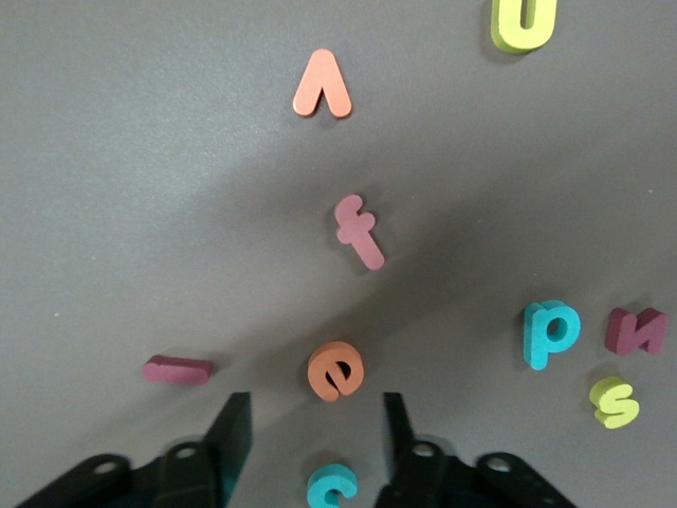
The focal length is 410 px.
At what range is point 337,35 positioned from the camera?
159 mm

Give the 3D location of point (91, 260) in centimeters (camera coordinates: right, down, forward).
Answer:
(-10.4, 0.1, 17.0)

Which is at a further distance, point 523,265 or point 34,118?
point 523,265

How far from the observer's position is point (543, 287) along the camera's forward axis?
0.629 ft

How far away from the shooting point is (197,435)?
192 millimetres

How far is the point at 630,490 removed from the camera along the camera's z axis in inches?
8.83

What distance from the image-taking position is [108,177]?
16.3 cm

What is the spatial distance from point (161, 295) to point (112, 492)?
8.8 centimetres

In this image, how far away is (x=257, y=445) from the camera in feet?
0.65

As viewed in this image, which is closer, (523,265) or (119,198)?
(119,198)

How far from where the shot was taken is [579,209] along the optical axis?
18.5cm

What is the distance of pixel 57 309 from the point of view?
173 mm

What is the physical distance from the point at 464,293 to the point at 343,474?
0.11 m

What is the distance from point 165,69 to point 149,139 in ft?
0.09

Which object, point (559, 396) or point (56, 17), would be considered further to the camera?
point (559, 396)

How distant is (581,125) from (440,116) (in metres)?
0.06

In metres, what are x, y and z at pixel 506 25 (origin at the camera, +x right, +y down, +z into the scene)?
(0.064, -0.091, 0.158)
